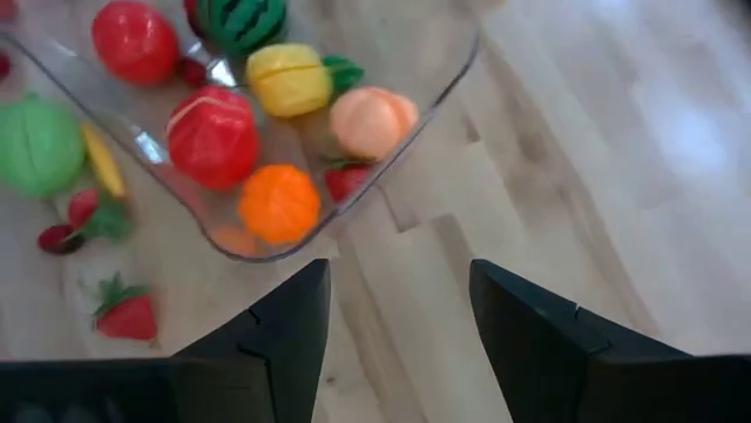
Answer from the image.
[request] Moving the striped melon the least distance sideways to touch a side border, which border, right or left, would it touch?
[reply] left
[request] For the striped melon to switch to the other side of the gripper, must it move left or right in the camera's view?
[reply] right
